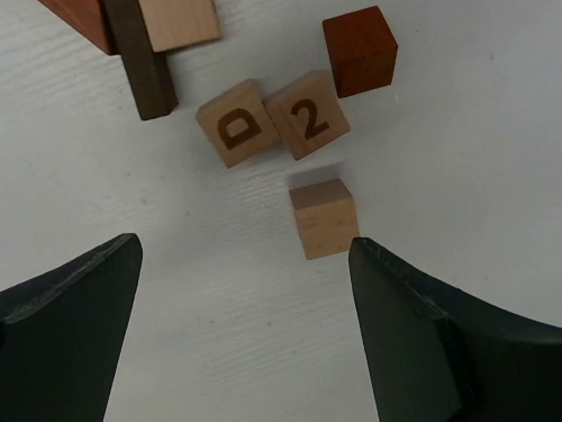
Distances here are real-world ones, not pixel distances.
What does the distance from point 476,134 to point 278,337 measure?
6.63 inches

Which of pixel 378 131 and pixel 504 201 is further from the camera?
pixel 504 201

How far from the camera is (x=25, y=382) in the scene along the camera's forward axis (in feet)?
0.255

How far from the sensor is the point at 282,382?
296mm

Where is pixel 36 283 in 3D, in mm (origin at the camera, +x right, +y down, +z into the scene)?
(-56, 16, 97)

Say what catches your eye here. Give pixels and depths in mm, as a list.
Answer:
- plain tan cube (325,217): 223 mm
- red-brown cube (360,51): 206 mm
- pale cube (178,8): 180 mm
- dark brown bar (138,47): 184 mm

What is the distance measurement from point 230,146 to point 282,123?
2.6 cm

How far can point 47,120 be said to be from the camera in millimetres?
219

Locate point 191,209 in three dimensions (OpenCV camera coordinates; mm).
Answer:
(-50, -1, 245)

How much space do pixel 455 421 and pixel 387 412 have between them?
0.134 ft

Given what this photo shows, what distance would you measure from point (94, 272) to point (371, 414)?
26.6 cm

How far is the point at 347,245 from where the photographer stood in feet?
0.752

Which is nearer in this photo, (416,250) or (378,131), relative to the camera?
(378,131)

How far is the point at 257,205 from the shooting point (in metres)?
0.248

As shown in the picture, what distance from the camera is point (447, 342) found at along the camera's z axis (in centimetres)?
7.5

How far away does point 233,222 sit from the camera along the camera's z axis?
0.250 m

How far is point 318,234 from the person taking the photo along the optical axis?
226mm
